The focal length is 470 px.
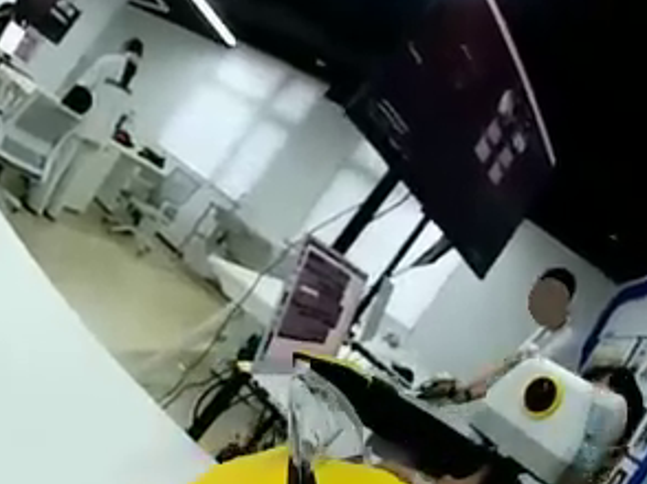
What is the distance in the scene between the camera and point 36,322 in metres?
0.593

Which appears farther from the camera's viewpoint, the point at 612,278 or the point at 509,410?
the point at 612,278

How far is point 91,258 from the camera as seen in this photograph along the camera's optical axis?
3.176m

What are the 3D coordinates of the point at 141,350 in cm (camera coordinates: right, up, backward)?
(-103.6, -63.0, -248.2)

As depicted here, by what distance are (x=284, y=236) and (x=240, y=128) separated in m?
1.390

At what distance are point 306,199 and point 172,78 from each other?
240.9cm

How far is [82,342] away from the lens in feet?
2.133

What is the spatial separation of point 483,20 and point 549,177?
511 mm

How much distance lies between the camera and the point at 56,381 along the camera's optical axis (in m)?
0.511

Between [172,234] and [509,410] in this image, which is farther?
[172,234]

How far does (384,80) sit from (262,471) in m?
0.600

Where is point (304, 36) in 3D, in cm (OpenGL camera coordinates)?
(-17.9, 213.3, -450.7)

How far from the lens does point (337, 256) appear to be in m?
0.876

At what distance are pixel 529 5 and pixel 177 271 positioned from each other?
155.68 inches

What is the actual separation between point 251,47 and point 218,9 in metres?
0.695

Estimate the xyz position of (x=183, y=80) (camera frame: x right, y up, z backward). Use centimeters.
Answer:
(-174.0, 203.0, -541.4)

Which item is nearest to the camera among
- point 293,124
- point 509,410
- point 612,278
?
point 509,410

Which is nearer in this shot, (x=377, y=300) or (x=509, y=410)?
(x=509, y=410)

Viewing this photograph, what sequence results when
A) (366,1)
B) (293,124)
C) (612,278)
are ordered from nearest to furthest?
(366,1) < (612,278) < (293,124)

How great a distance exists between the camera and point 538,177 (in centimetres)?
100.8

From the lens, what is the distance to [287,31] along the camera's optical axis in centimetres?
459.8

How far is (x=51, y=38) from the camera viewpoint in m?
2.883

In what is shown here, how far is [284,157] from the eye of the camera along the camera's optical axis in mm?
5097
